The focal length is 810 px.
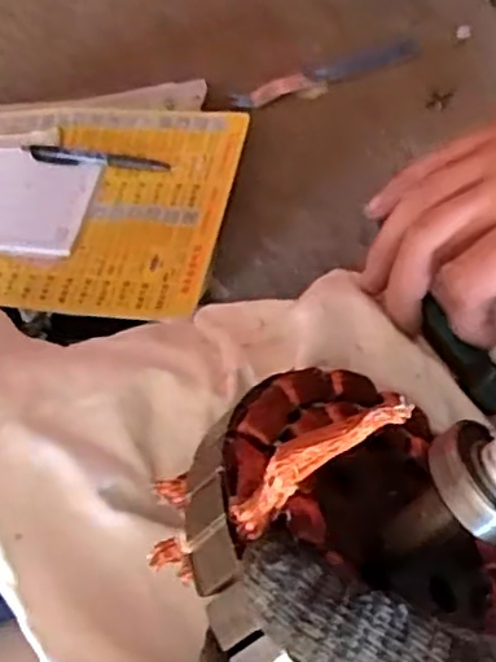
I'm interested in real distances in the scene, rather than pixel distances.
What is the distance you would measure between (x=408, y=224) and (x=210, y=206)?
0.376 metres

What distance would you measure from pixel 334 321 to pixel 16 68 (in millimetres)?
733

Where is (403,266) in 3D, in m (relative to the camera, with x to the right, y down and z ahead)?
(0.064, -0.026, 0.326)

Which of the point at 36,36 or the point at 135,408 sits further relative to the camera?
the point at 36,36

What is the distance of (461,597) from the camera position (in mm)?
278

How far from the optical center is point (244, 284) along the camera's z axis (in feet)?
2.698

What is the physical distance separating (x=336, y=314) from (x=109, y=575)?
5.27 inches

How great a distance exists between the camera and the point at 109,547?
11.41 inches

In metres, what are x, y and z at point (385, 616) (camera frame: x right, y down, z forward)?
(0.036, 0.074, 0.207)

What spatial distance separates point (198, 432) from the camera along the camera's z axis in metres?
0.315

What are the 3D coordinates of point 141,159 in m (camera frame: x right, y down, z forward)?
(-0.090, -0.148, 0.727)

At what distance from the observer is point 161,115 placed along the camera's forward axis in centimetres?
73.6

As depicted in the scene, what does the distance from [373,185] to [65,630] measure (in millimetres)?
690

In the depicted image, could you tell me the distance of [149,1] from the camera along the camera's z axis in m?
0.976

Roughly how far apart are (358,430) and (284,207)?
67.1cm

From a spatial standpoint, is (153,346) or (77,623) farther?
(153,346)

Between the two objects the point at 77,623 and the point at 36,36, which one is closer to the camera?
the point at 77,623

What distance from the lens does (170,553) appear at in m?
0.250

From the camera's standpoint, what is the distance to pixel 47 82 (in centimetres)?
95.3

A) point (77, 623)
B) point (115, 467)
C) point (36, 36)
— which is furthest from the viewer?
point (36, 36)

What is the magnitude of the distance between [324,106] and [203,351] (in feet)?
2.001

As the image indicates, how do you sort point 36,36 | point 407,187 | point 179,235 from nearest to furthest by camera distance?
point 407,187, point 179,235, point 36,36

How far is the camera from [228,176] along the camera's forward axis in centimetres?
69.4
